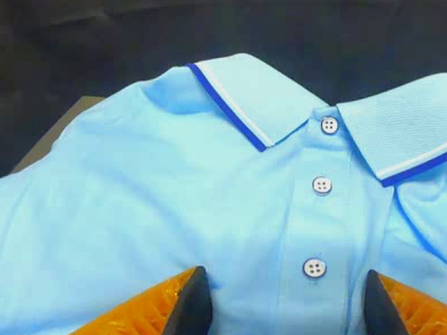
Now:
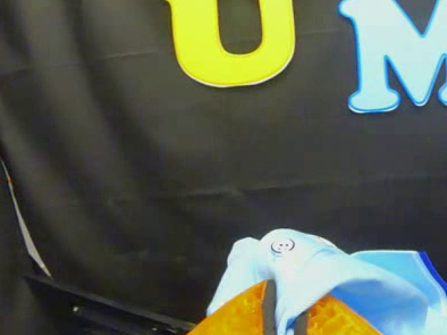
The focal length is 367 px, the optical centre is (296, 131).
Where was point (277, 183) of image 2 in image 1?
[143, 7]
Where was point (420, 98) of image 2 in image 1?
out of view
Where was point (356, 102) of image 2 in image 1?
out of view
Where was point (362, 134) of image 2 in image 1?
out of view
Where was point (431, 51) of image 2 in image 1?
out of view
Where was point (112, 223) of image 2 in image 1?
out of view
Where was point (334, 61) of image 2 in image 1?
out of view
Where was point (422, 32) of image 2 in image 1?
out of view
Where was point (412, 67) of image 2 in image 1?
out of view
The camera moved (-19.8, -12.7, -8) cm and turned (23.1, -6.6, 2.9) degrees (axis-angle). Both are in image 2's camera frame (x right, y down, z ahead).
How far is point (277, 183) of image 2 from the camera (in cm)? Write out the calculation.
Match in image 1: (143, 7)
Lens distortion: too large to triangulate
Estimated depth ≈ 85.2 cm
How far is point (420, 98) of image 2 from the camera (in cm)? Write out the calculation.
Match in image 1: out of view, so can't triangulate
Estimated depth ≈ 79.2 cm
